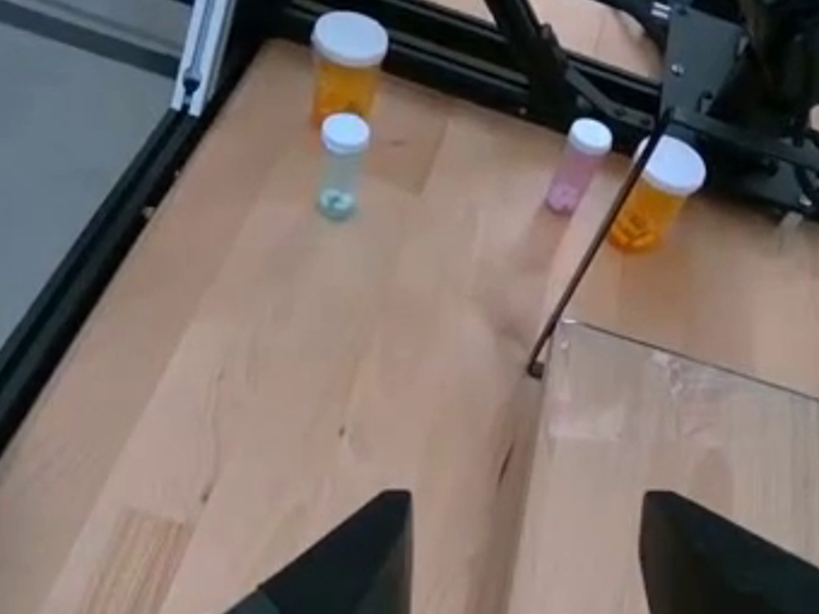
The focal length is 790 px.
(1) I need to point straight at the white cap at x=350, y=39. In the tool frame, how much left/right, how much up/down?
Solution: left: 2.9 inches / up: 3.8 inches
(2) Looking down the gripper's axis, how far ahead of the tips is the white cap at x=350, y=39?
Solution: 16.9 inches
